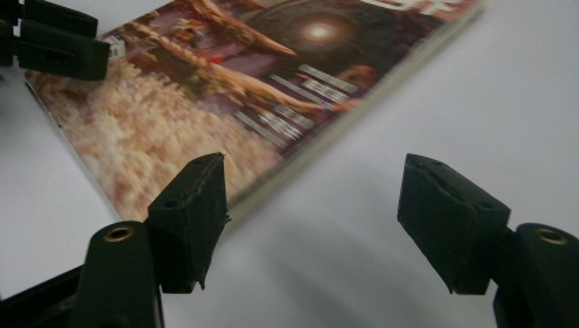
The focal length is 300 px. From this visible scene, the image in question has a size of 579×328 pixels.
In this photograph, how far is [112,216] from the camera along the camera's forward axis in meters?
0.139

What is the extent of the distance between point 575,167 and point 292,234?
0.136m

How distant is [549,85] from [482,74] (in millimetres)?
35

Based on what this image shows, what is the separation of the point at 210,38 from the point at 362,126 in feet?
0.396

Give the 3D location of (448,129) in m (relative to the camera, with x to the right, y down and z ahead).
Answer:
(0.084, -0.018, 0.155)

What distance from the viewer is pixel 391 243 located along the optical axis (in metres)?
0.124

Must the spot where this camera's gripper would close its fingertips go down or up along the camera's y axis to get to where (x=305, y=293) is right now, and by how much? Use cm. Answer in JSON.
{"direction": "down", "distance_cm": 4.4}

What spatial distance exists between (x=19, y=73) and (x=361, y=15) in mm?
243

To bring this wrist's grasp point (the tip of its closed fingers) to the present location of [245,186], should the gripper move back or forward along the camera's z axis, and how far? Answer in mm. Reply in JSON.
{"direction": "forward", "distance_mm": 22}

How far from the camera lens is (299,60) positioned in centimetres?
18.1

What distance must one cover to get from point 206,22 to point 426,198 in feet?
0.652

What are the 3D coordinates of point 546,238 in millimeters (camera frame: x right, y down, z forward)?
(54, 16, 61)

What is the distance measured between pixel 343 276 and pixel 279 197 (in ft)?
0.147

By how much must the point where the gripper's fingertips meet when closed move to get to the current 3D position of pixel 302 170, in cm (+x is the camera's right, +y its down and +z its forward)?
(-0.2, -0.3, 3.4)

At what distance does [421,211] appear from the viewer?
0.275 feet

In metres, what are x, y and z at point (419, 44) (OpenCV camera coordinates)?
(0.080, -0.073, 0.180)

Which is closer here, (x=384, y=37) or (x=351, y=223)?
(x=351, y=223)

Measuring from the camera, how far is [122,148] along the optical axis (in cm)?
15.4

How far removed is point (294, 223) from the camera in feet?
0.431

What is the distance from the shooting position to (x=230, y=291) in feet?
0.384

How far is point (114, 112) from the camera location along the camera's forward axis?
0.168 metres

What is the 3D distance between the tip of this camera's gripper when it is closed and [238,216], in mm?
42

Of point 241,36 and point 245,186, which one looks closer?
point 245,186

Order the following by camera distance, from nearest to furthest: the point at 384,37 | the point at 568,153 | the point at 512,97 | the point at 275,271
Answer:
the point at 275,271, the point at 568,153, the point at 512,97, the point at 384,37

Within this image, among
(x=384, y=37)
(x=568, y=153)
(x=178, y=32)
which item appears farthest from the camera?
(x=178, y=32)

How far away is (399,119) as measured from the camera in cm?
16.1

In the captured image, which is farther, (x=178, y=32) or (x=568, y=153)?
(x=178, y=32)
